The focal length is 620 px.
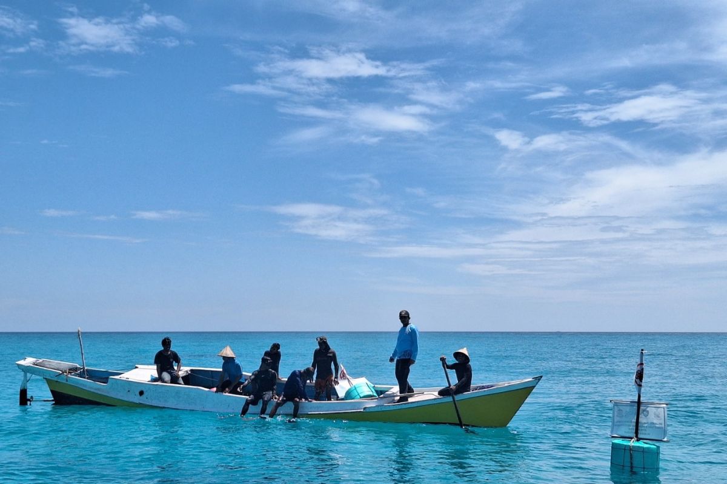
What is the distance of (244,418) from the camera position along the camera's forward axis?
718 inches

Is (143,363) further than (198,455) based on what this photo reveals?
Yes

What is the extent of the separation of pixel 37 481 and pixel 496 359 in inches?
2570

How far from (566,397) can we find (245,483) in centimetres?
2029

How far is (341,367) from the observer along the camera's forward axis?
19.0m

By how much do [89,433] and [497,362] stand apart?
2126 inches

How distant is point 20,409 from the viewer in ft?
75.8

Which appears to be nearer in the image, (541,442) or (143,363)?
(541,442)

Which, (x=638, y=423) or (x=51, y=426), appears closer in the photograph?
(x=638, y=423)

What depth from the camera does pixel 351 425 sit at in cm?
1750

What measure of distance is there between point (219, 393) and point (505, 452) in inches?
338

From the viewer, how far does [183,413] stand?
19.4 metres

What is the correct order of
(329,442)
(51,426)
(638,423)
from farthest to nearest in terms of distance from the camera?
(51,426), (329,442), (638,423)

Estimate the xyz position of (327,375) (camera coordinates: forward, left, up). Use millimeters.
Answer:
(18641, 1079, -4000)

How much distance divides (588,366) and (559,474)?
44406 mm

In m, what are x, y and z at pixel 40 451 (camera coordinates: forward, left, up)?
(15.61, 8.09, -5.26)

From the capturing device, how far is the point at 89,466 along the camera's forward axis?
45.6 ft

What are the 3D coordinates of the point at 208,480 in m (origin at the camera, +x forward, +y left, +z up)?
(12.66, 3.16, -4.86)

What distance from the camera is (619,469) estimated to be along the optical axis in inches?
522

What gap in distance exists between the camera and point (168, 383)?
1995 centimetres

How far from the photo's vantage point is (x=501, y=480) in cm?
1295

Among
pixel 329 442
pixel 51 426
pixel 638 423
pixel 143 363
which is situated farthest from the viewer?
pixel 143 363

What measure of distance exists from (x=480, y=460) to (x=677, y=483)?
4.14 meters
